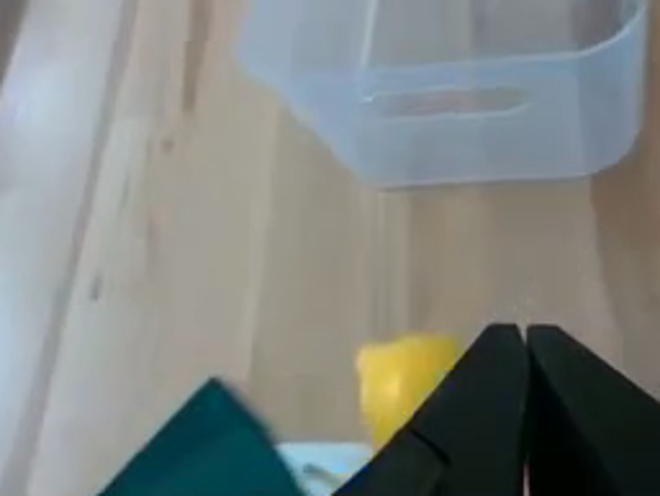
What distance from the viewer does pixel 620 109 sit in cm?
27.8

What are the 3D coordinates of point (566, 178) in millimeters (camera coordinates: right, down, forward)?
(92, -27, 315)

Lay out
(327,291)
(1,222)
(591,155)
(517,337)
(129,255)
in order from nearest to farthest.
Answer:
(517,337)
(591,155)
(327,291)
(129,255)
(1,222)

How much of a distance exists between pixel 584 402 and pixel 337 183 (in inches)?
10.97

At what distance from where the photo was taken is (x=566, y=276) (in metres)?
0.297

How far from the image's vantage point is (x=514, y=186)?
323 mm

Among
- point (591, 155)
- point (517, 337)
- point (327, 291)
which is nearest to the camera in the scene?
point (517, 337)

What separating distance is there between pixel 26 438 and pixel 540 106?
0.239 metres

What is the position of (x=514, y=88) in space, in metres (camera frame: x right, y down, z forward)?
(0.064, -0.055, 0.279)

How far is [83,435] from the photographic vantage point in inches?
13.53

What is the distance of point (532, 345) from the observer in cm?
9.8

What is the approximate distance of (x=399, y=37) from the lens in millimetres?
379

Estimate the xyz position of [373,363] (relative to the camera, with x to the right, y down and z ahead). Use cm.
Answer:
(1.6, 3.8, 28.0)

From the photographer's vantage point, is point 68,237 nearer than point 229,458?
No

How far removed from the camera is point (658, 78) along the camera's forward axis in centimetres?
31.9

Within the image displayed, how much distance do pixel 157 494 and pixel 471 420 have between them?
260 mm

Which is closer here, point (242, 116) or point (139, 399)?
point (139, 399)

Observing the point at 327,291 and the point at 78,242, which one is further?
the point at 78,242

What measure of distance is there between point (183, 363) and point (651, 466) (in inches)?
11.38

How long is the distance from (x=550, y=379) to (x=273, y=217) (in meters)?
0.278

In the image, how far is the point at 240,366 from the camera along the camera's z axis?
332 millimetres

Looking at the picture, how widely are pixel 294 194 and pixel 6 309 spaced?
0.447ft

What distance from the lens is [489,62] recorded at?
255mm
